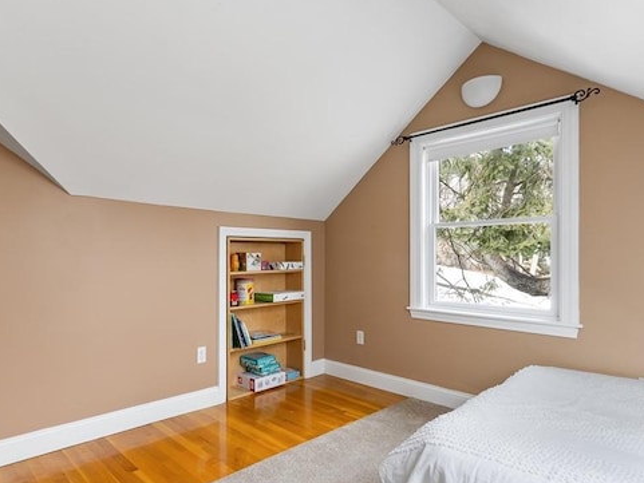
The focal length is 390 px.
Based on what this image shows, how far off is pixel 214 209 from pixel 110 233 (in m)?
0.75

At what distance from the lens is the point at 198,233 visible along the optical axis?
9.40 feet

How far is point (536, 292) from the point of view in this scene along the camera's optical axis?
8.37 feet

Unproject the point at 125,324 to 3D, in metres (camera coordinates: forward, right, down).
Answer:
(2.48, -1.26, 0.54)

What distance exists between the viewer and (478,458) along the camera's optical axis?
4.10 ft

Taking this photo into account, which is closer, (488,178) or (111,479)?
(111,479)

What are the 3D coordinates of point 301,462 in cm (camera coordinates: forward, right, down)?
(204, -11, 118)

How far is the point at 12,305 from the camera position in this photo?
2.06m

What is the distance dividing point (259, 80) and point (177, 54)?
456 mm

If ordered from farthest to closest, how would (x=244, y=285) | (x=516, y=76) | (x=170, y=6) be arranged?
(x=244, y=285)
(x=516, y=76)
(x=170, y=6)

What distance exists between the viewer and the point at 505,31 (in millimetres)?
2277

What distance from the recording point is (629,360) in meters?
2.13

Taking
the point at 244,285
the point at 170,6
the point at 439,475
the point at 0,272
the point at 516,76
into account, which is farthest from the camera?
the point at 244,285

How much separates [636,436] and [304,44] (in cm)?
223

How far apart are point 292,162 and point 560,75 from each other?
5.77ft

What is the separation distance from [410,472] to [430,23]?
2.35 metres

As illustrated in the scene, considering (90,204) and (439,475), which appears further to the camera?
(90,204)

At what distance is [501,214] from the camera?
8.94ft

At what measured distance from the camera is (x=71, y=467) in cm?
197

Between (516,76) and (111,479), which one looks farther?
(516,76)

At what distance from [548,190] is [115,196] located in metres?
2.73

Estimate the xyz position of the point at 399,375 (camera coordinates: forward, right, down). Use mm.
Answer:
(3107, 621, 1076)

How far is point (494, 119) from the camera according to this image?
267 centimetres
